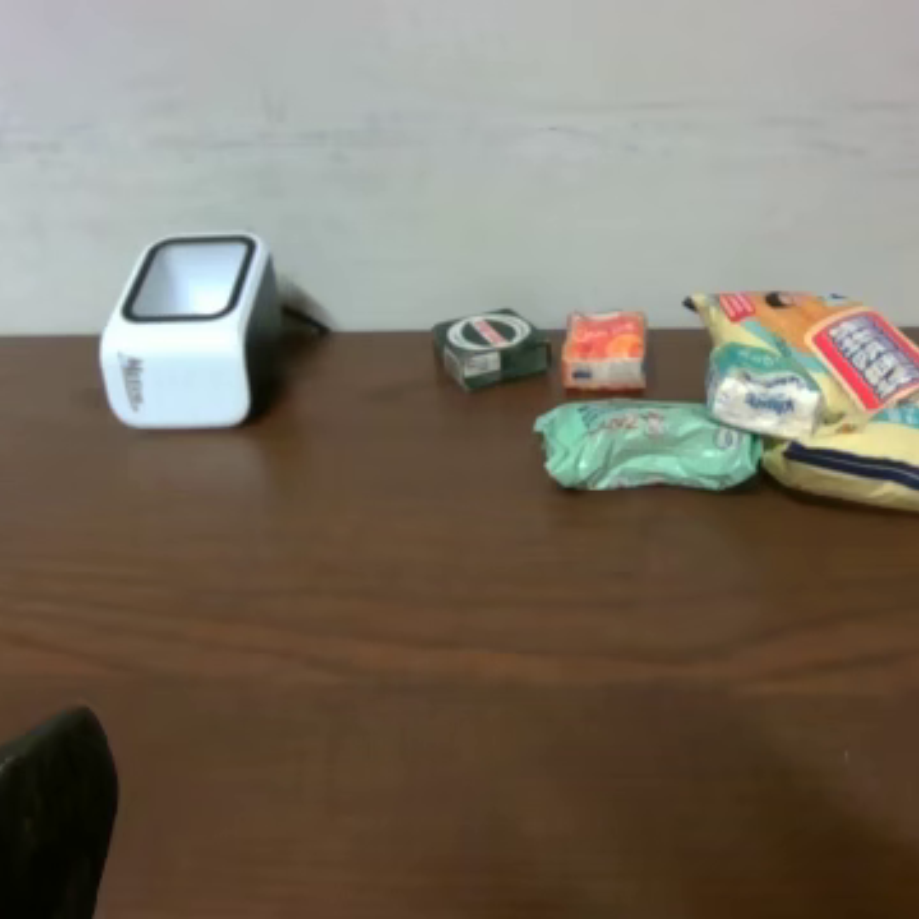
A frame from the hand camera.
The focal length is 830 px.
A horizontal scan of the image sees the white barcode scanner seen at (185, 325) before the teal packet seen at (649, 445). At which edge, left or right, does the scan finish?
right

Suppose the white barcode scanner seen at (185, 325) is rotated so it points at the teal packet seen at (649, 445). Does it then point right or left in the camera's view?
right

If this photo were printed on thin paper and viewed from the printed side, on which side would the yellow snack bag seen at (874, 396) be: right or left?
right

